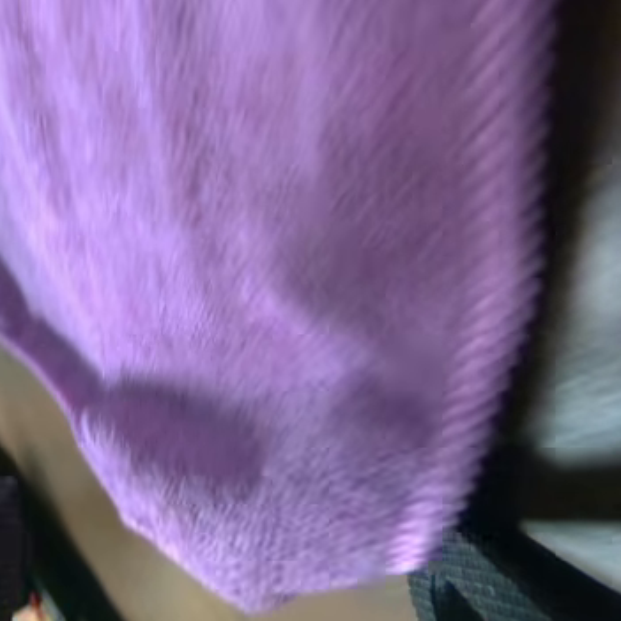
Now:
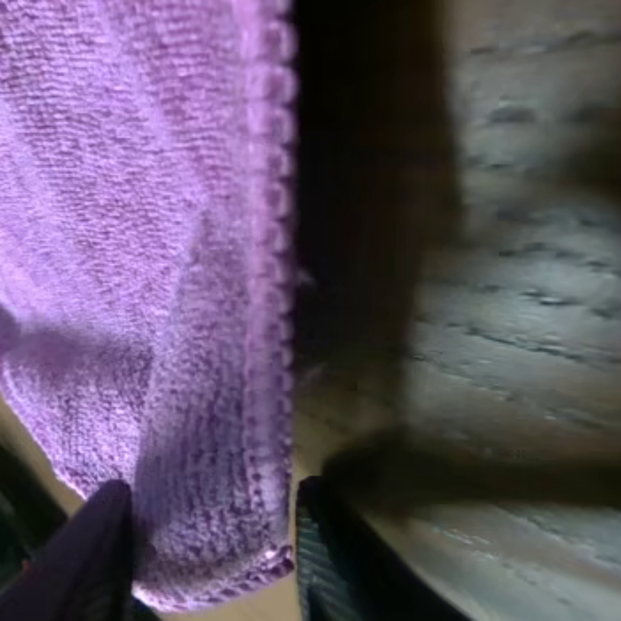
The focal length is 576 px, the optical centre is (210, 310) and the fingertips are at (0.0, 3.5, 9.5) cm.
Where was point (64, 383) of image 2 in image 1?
[163, 459]
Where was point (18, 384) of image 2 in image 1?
[98, 440]
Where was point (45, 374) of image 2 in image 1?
[137, 443]
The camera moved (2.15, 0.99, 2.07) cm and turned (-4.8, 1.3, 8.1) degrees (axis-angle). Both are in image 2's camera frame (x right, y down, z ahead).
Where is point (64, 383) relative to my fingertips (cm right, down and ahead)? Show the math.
In image 1: (163, 459)
Lens distortion: small
With the camera's turn undone = (163, 459) rotated by (4.8, -1.3, -8.1) degrees = (169, 415)
Parallax in x = 169 - 64 = 105 px
Pixels from centre = 169 - 210 = -41 px
Depth = (focal length × move right - pixels from centre × move ahead) / parallax = (576 × 2.15 - (-41) × 2.07) / 105 = (1238.4 - (-84.87)) / 105 = 1323.27 / 105 = 12.6 cm
Right of the camera = (x - centre x) × depth / focal length = (64 - 210) × 12.6 / 576 = -3.2 cm
Down from the camera = (y - centre y) × depth / focal length = (383 - 310) × 12.6 / 576 = 1.6 cm
From the fingertips = (right, down, depth) - fingertips = (-3.2, 1.6, 12.6) - (0.0, 3.5, 9.5) = (-3.2, -1.9, 3.1) cm
Between the fingers? no
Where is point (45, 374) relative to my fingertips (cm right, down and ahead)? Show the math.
In image 1: (137, 443)
Lens distortion: small
With the camera's turn undone = (137, 443) rotated by (4.8, -1.3, -8.1) degrees = (141, 403)
Parallax in x = 141 - 45 = 96 px
Pixels from centre = 141 - 210 = -69 px
Depth = (focal length × move right - pixels from centre × move ahead) / parallax = (576 × 2.15 - (-69) × 2.07) / 96 = (1238.4 - (-142.83)) / 96 = 1381.23 / 96 = 14.4 cm
Right of the camera = (x - centre x) × depth / focal length = (45 - 210) × 14.4 / 576 = -4.1 cm
Down from the camera = (y - centre y) × depth / focal length = (374 - 310) × 14.4 / 576 = 1.6 cm
From the fingertips = (right, down, depth) - fingertips = (-4.1, 1.6, 14.4) - (0.0, 3.5, 9.5) = (-4.1, -1.9, 4.9) cm
Between the fingers? no
